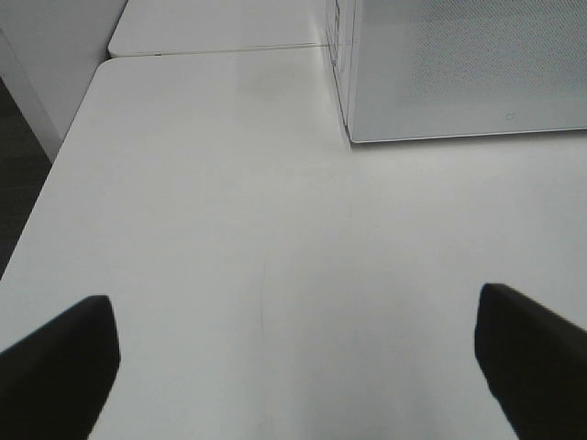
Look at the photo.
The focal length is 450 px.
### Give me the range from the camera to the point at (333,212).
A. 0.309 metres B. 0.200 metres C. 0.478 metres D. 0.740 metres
C.

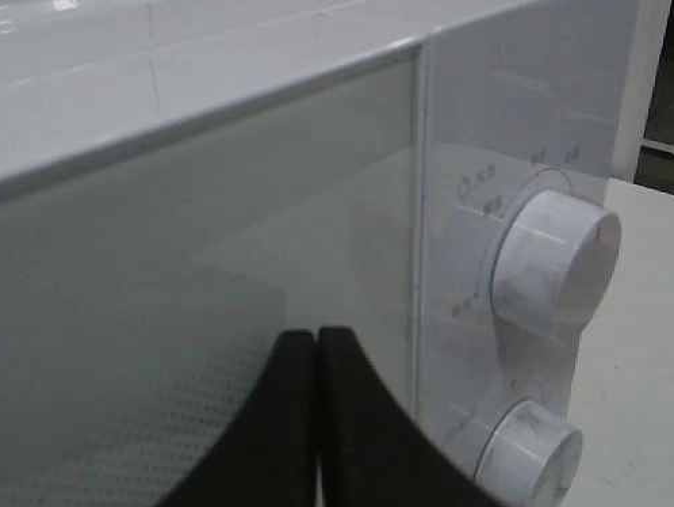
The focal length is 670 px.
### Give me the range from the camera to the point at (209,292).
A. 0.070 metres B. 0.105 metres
B.

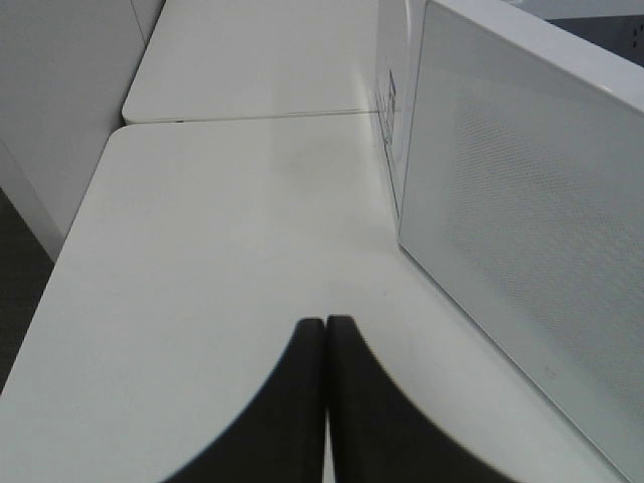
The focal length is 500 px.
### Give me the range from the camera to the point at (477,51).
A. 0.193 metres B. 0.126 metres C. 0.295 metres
C.

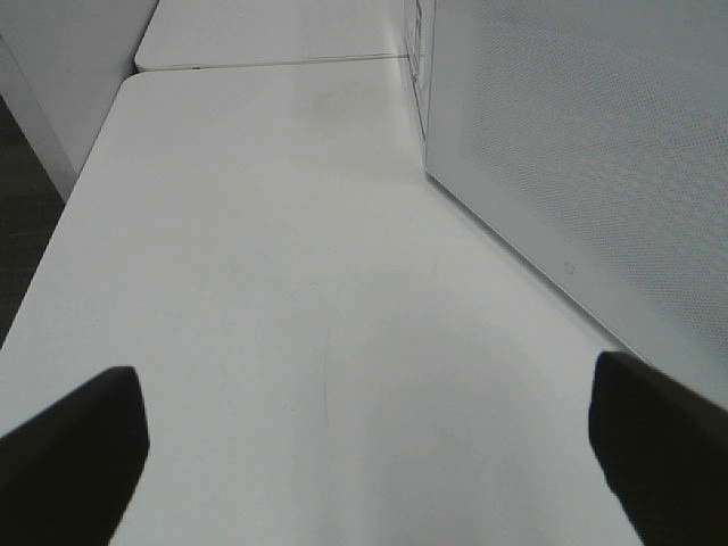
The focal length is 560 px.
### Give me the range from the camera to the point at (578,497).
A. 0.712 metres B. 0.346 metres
B.

